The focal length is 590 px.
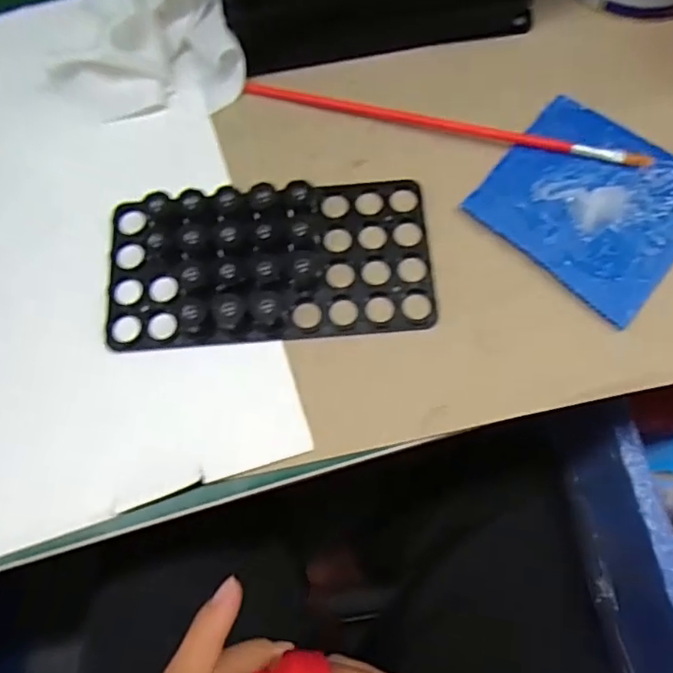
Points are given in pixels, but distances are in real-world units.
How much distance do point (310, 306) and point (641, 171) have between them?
0.216 meters

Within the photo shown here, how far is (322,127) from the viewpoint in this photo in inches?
15.36

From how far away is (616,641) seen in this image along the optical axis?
0.527 meters

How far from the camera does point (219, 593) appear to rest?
0.911ft

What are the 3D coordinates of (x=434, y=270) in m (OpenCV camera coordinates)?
(0.058, -0.040, 0.353)

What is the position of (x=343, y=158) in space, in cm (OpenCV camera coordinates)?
(0.5, -11.7, 38.3)

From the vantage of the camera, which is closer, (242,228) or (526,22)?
(242,228)

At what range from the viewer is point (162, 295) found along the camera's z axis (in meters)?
0.351

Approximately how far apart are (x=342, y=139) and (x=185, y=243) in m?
0.127

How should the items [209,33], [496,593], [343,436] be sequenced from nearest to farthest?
[343,436] → [209,33] → [496,593]

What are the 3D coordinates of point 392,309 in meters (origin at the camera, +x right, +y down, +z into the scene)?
(0.033, -0.016, 0.348)

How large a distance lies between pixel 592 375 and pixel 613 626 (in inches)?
12.94

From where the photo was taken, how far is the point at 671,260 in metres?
0.339

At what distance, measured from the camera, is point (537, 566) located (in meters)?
0.527

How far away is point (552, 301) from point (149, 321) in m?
0.241

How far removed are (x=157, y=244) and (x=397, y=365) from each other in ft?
0.521

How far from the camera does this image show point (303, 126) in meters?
0.389

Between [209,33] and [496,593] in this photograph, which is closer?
[209,33]

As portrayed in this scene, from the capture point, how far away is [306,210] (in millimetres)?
363

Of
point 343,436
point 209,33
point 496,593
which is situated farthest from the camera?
point 496,593

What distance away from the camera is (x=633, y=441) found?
47.9 centimetres

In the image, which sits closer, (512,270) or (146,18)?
(512,270)

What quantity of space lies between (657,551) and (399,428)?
0.877 ft
